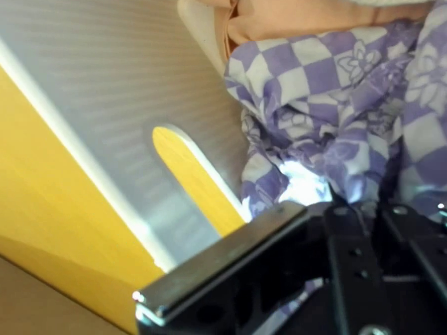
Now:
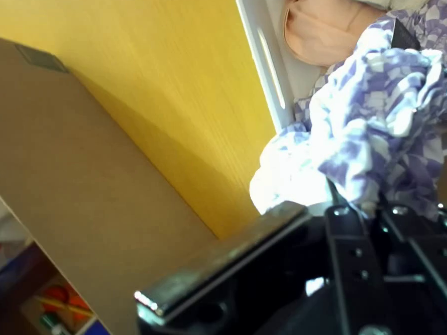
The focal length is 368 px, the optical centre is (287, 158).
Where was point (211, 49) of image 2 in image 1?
hidden
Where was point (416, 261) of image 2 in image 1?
on the gripper
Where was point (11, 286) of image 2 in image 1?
out of view
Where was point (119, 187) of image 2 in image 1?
out of view
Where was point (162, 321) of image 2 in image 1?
on the gripper
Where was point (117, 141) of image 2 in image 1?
[38, 323]
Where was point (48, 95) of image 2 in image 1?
out of view
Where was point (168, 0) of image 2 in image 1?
hidden
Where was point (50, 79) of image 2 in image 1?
out of view
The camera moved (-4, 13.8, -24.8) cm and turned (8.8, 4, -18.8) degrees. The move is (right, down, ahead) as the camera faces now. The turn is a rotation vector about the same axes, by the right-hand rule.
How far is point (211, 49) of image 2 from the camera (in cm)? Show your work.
Same point in image 1: hidden, so can't triangulate
Depth by eye ≈ 55.8 cm
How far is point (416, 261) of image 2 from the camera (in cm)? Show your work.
Same point in image 1: it moves with the camera, so can't triangulate
Depth by eye ≈ 9.9 cm
